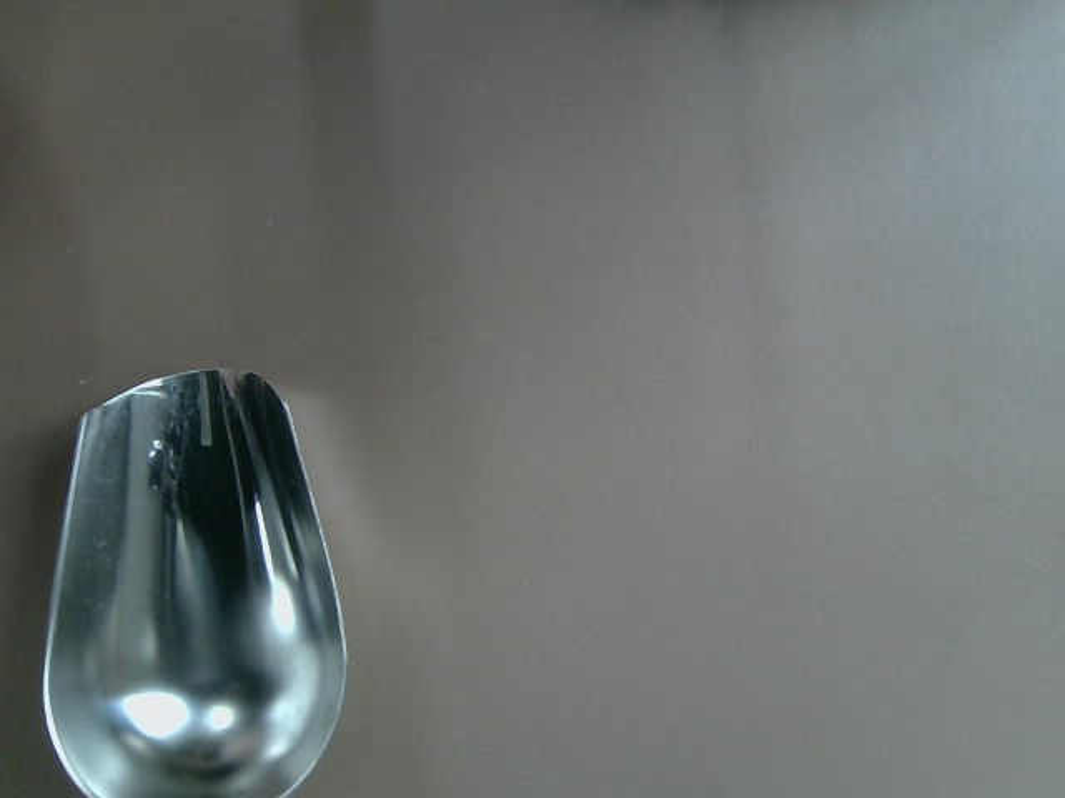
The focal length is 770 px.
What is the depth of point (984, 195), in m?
0.28
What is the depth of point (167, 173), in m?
0.27
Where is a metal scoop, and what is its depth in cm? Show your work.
Pixel: (193, 669)
Edge pixels: (55, 584), (333, 584)
Apparent span = 333 − 55 = 278 px
Actual span ≈ 9.0 cm
Distance from the camera = focal length × actual span ÷ apparent span = 770 × 9.0 ÷ 278 = 24.9 cm
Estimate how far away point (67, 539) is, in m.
0.26
